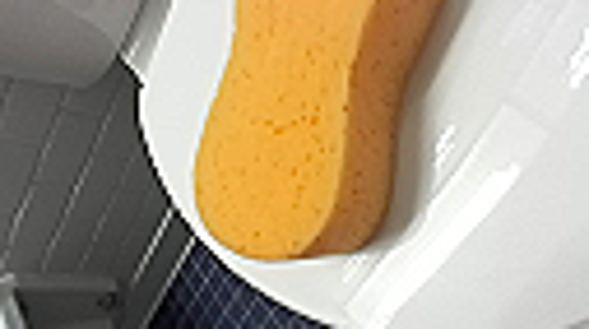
1. Now find how far the spot at pixel (262, 247) is from the dark blue tiled floor near (243, 322). Answer in cm.
They're about 82 centimetres apart.
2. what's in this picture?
an orange sponge with small holes lies on a glossy white surface, with a dark blue tiled floor and grey panelling behind it.
3. Quick one: depth of the spot at pixel (262, 247) (cm)?
The depth is 23 centimetres.
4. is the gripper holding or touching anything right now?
no gripper fingers are visible, so nothing can be seen being held or touched.
5. Which sits in front relative to the camera, the dark blue tiled floor near (243, 322) or the spot at pixel (549, 206)?
That would be the spot at pixel (549, 206).
6. From where the camera is, is the spot at pixel (558, 247) the more distant one compared to the spot at pixel (350, 289)? True or false?
False.
